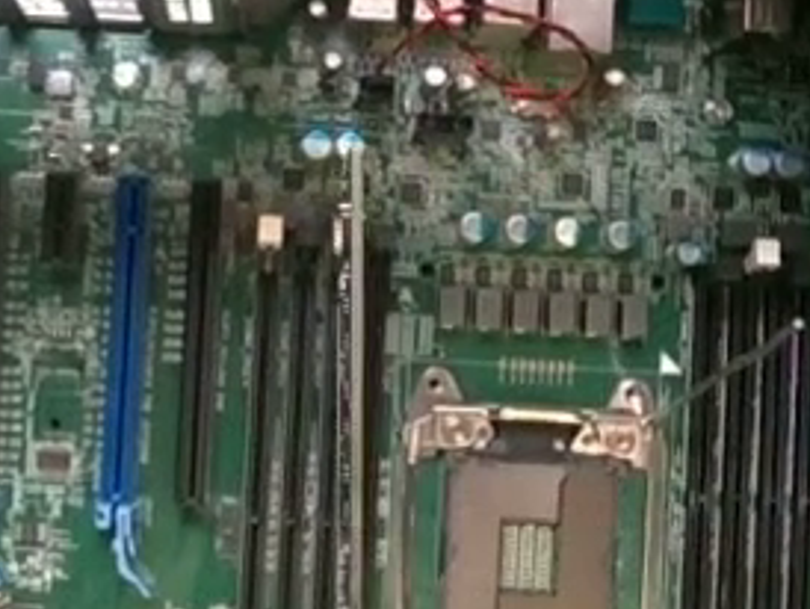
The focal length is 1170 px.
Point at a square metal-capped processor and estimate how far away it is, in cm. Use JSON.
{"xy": [530, 554], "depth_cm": 32.8}
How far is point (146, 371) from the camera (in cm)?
33.0
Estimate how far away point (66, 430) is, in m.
0.330
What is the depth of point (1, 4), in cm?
31.7
